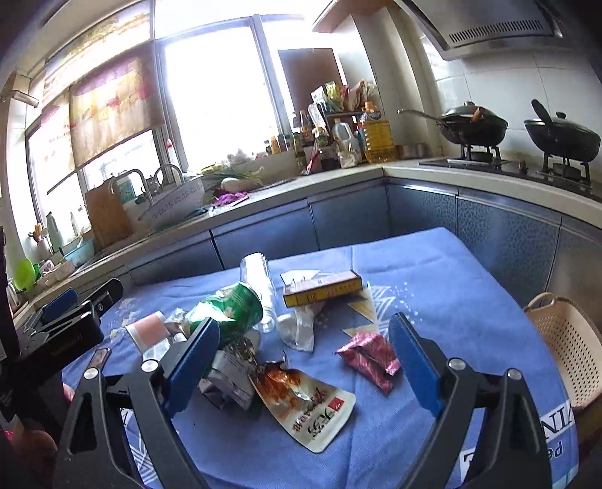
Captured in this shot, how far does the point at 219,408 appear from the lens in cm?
23.7

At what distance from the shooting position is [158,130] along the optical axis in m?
1.045

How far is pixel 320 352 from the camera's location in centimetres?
29.4

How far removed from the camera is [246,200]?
2.821 ft

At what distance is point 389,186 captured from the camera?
3.059 feet

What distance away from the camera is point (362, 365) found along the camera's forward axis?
244 mm

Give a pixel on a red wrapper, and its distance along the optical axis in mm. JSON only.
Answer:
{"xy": [370, 357], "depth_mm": 245}

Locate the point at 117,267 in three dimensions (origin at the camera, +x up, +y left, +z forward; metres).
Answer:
(-0.041, 0.731, 0.687)

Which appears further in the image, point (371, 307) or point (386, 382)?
point (371, 307)

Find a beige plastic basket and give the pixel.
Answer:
[567,339]

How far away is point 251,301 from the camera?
0.939 feet

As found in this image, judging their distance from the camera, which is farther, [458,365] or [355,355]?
[355,355]

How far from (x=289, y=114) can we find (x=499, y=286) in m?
1.459

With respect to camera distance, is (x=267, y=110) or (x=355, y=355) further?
(x=267, y=110)

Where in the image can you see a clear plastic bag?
(301, 327)

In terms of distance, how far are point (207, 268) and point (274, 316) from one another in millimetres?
575

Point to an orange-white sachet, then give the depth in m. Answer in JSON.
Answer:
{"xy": [308, 406], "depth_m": 0.217}

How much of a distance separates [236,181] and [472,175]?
1.060 metres

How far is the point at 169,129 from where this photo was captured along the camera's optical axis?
108.1 cm

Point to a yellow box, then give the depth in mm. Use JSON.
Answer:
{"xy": [323, 290], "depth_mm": 347}

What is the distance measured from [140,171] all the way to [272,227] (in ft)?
2.585

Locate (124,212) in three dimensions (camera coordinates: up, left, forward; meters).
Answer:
(0.256, 1.034, 1.018)
